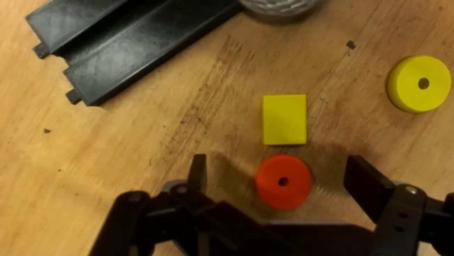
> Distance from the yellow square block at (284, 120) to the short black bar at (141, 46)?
9.9cm or so.
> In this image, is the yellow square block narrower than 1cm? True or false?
false
